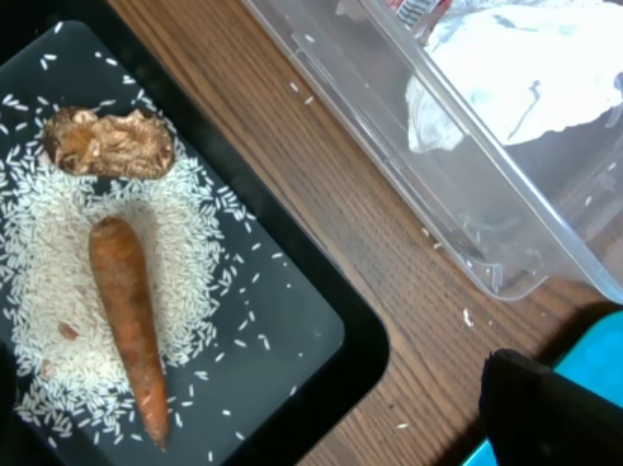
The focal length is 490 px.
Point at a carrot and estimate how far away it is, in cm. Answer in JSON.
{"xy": [116, 252], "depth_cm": 24.1}
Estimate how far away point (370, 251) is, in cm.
29.6
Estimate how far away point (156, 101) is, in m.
0.28
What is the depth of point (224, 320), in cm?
27.7
